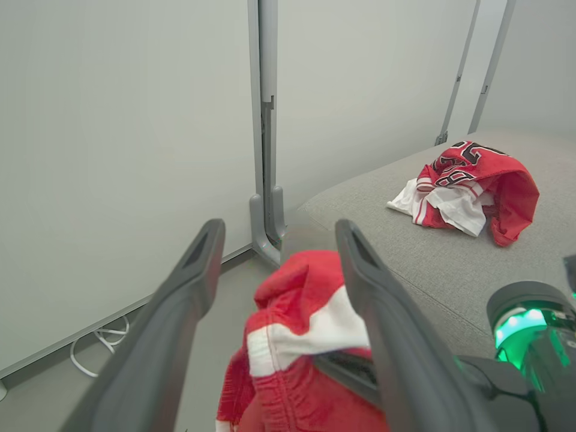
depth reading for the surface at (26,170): 18.2 inches
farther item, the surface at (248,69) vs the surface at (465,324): The surface at (248,69)
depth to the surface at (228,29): 22.9 inches
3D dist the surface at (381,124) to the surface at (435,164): 24.6 inches
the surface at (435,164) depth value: 19.6 inches
